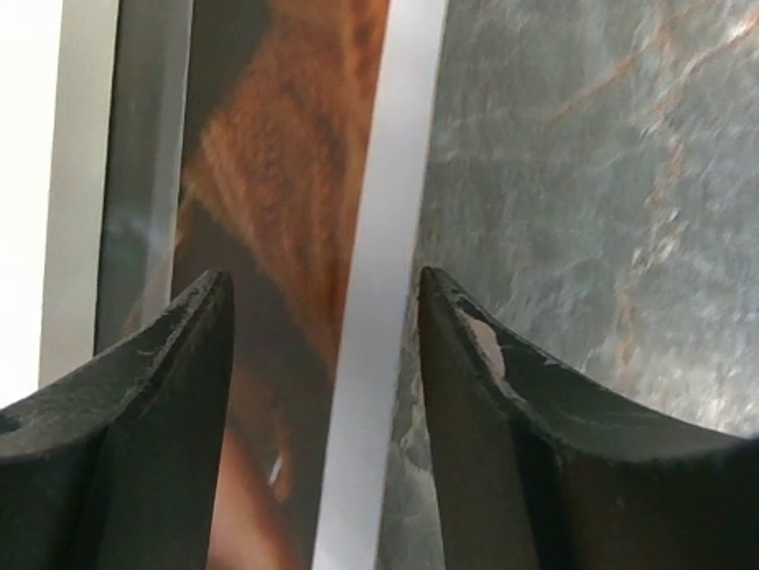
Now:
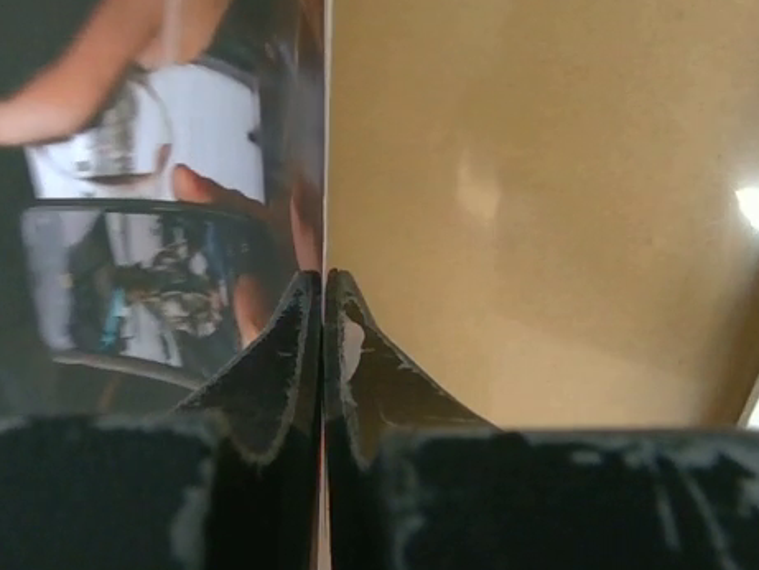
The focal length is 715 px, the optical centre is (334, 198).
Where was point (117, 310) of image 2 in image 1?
out of view
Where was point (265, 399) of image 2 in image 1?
on the gripper
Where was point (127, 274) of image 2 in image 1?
out of view
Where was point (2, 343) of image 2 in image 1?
out of view
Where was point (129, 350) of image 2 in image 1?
out of view
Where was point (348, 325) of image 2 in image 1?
on the gripper
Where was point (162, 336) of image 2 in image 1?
out of view
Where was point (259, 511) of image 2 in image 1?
on the gripper
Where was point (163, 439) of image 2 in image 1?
on the gripper
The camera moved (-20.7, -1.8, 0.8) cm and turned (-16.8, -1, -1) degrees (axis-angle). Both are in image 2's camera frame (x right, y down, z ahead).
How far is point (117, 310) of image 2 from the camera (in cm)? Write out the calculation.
Same point in image 1: out of view, so can't triangulate
Depth ≈ 29.5 cm
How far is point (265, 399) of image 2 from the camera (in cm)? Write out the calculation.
Same point in image 1: it moves with the camera, so can't triangulate
Depth ≈ 8.3 cm
